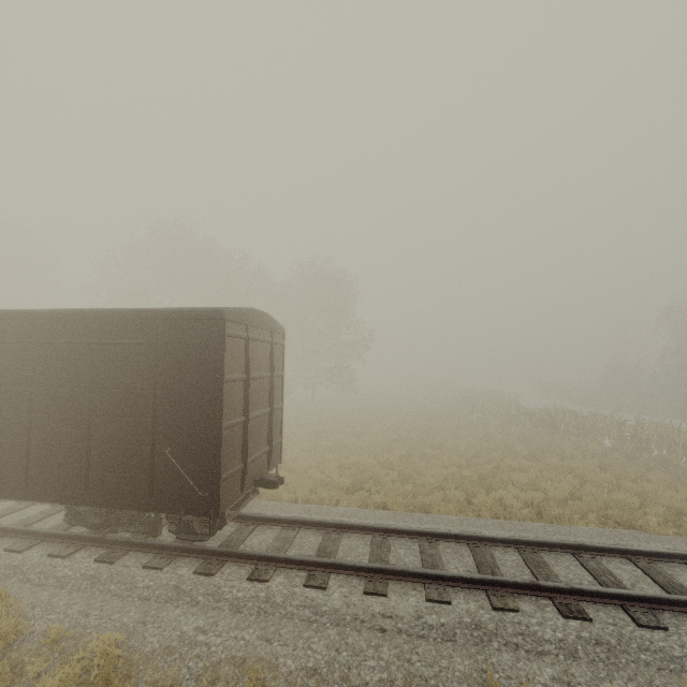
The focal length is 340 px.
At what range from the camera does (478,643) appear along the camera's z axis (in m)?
4.98

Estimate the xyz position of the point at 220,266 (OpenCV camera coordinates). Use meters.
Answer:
(-10.57, -6.60, 29.53)

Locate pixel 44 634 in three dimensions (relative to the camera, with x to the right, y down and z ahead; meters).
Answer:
(-4.44, 4.33, 5.10)

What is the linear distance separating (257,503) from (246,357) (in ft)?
16.6

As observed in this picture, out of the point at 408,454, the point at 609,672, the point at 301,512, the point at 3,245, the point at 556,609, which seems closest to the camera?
the point at 609,672

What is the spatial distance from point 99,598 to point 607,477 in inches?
601

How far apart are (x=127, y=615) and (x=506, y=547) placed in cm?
716

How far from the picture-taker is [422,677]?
445 cm

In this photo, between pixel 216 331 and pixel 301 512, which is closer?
pixel 216 331

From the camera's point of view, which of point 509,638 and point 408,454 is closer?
point 509,638

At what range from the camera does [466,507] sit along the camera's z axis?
33.9 ft

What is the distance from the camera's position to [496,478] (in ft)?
38.5

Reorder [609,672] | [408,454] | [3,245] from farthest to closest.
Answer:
[3,245], [408,454], [609,672]

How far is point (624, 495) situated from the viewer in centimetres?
1044

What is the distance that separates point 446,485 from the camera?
1181cm

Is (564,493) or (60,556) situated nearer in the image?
(60,556)

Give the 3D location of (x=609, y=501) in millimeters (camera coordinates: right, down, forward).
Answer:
(8544, 5092, 11047)

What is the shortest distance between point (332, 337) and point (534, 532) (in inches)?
903

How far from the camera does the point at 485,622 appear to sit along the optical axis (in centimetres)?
525

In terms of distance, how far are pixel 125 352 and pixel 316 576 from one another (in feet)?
17.8

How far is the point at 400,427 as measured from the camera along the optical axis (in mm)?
21703

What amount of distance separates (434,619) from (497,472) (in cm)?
970
